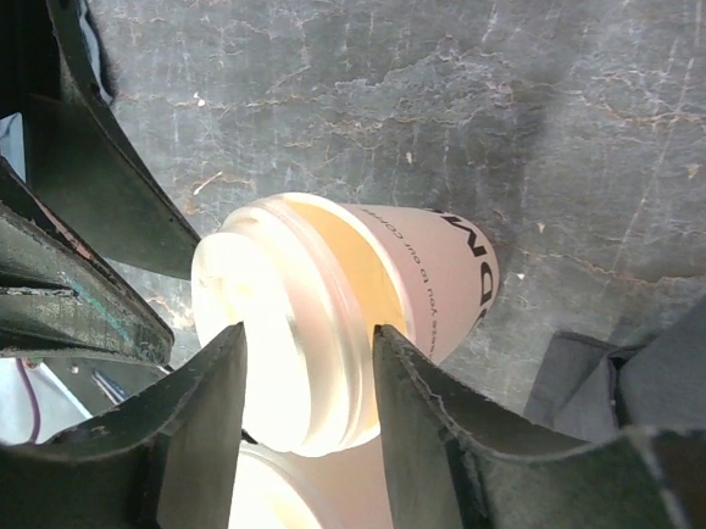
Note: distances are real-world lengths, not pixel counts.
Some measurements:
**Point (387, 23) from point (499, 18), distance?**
around 5.7 centimetres

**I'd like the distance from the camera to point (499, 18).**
around 23.6 centimetres

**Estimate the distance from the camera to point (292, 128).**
around 30.9 centimetres

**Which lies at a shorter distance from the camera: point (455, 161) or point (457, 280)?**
point (457, 280)

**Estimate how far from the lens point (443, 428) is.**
around 7.8 centimetres

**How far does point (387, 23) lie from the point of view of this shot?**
around 26.5 centimetres

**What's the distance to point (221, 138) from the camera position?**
around 34.4 centimetres

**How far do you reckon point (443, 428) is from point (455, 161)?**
around 19.6 centimetres

